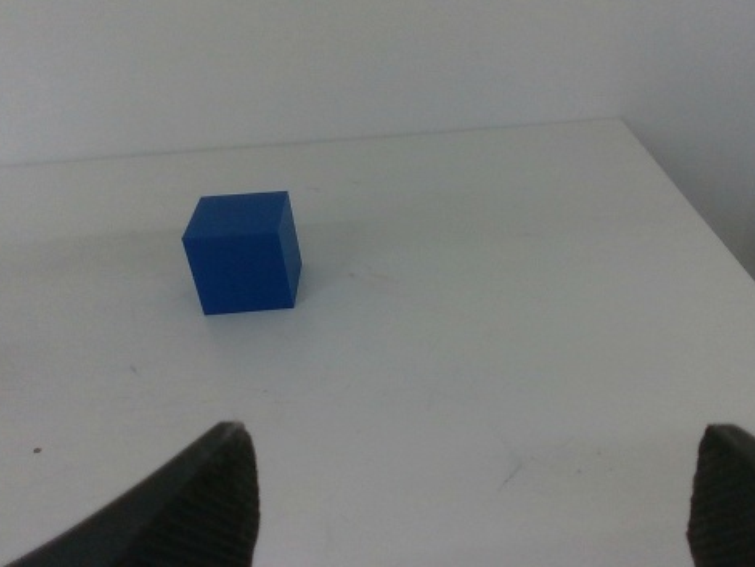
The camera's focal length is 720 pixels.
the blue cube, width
6.3 cm
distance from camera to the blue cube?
39.1 cm
